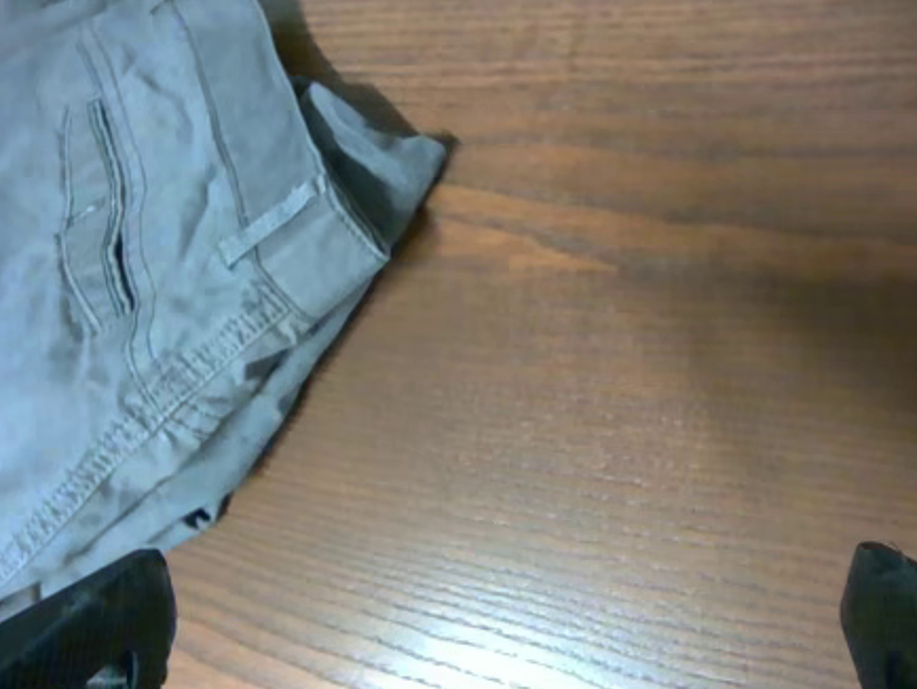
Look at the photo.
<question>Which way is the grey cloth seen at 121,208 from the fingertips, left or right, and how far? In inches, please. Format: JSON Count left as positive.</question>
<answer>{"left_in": 7}</answer>
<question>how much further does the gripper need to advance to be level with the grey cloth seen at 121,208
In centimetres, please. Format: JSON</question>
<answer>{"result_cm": 23}</answer>
